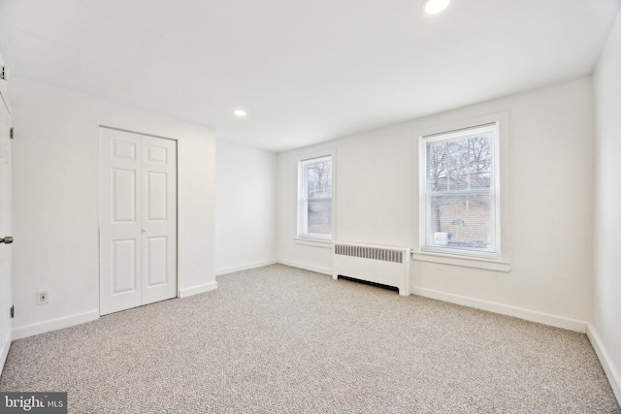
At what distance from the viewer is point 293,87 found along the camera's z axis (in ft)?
8.93

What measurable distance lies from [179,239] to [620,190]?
13.8 feet

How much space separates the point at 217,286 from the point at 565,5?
444 centimetres

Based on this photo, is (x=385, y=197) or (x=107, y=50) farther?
(x=385, y=197)

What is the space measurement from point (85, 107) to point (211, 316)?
257cm

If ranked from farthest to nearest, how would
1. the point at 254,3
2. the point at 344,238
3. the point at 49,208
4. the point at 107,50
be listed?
the point at 344,238
the point at 49,208
the point at 107,50
the point at 254,3

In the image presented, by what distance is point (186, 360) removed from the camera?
2053mm

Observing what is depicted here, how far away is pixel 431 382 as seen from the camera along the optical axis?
179 centimetres

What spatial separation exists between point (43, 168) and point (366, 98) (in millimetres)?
3299

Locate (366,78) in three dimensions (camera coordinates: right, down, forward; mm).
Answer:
(523, -1210, 2516)

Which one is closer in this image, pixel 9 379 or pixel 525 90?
pixel 9 379

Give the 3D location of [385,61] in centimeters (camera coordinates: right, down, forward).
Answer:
(63, -121, 224)

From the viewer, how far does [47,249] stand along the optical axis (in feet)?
8.43

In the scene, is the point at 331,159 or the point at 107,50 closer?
the point at 107,50

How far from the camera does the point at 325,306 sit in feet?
10.4

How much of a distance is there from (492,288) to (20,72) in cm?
508

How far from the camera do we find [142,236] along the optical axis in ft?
10.6

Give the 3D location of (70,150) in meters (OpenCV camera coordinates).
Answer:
(-2.43, -0.57, 2.71)

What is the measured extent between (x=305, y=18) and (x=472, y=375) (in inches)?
105

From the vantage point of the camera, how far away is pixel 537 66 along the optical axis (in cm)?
231

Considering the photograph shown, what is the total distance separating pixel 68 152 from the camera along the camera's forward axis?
2703 millimetres

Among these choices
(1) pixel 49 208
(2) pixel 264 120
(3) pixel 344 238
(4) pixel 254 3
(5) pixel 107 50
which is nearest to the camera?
(4) pixel 254 3

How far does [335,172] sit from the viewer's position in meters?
4.62
